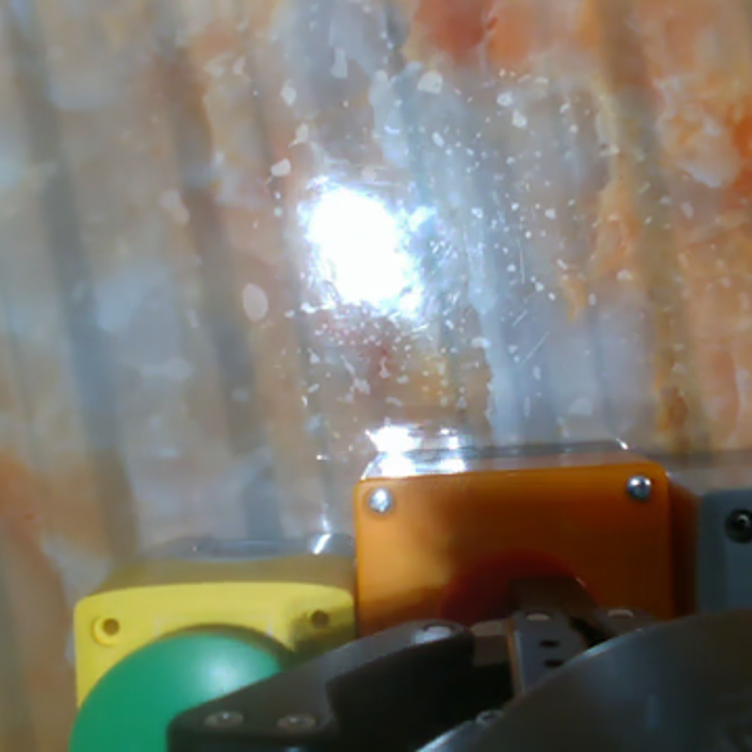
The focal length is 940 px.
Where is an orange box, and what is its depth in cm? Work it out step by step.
Pixel: (473, 523)
Edges: (356, 547), (670, 529)
Apparent size = sqrt((670 - 356)**2 + (547 - 529)**2) = 315 px
True size ~ 7.8 cm
Distance from the camera = focal length * true size / apparent size = 940 * 7.8 / 315 = 23.3 cm
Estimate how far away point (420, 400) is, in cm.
29.9
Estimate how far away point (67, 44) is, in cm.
30.0
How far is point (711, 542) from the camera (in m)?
0.22
